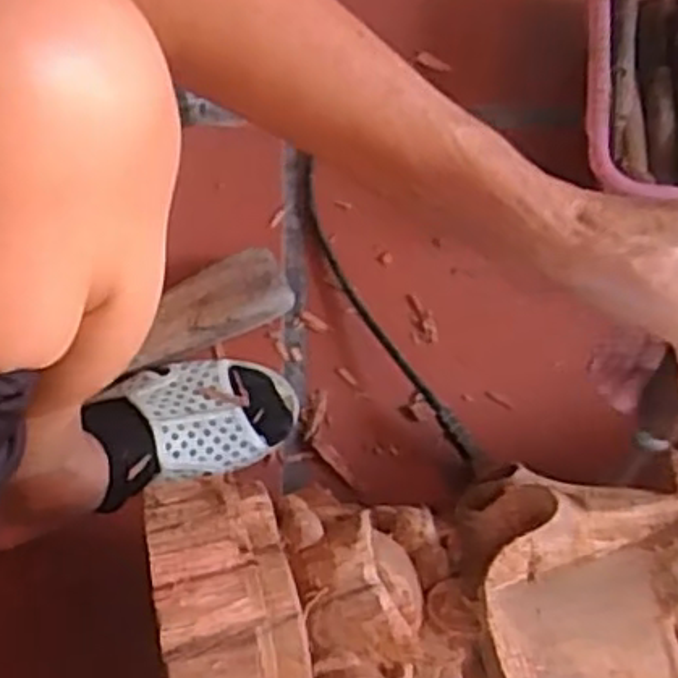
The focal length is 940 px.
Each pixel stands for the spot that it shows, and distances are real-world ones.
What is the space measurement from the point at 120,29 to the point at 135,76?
13mm

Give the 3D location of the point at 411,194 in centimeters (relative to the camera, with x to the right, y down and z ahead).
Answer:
(3.0, -5.9, 40.0)

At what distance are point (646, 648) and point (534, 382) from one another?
27.2cm

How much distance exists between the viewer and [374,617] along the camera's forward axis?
0.434 m

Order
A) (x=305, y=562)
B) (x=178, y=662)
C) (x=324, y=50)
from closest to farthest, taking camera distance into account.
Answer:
1. (x=324, y=50)
2. (x=178, y=662)
3. (x=305, y=562)

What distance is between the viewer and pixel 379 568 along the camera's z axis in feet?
1.487

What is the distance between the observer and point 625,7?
2.368 ft

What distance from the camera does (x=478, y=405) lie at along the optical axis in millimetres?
698

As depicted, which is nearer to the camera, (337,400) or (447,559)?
(447,559)

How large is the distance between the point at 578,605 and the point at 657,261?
6.85 inches

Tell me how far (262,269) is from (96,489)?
0.674 ft

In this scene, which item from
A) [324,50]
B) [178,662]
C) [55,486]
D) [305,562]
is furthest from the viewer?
[55,486]

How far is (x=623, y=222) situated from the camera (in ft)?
1.280

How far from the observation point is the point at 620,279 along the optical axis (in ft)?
1.271

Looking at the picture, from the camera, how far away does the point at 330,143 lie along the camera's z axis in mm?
391

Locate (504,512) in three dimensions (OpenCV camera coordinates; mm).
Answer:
(86, 91, 493)

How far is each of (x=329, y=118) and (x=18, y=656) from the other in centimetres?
43.3

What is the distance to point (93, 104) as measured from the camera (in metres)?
0.249

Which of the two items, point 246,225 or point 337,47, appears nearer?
point 337,47

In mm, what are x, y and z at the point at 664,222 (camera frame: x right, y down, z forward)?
(132, -47, 398)

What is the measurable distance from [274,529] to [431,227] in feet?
1.126

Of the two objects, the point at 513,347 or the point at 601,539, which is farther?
the point at 513,347

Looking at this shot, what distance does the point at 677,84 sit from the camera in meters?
0.747
